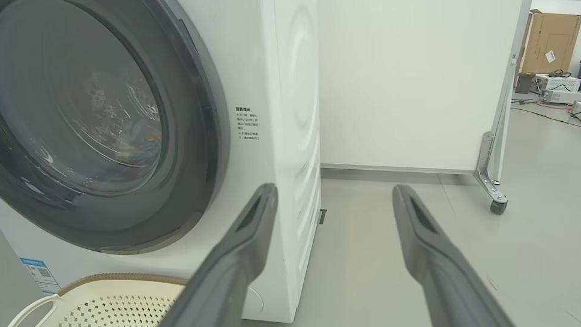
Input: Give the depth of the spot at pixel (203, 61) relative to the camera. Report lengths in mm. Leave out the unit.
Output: 351
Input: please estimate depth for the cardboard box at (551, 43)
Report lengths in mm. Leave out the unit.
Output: 2189
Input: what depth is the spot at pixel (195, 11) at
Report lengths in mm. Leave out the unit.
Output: 340
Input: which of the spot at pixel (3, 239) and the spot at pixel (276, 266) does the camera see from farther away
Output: spot at pixel (3, 239)
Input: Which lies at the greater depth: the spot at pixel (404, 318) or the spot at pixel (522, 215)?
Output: spot at pixel (522, 215)
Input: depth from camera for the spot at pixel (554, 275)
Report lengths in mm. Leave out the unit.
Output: 638
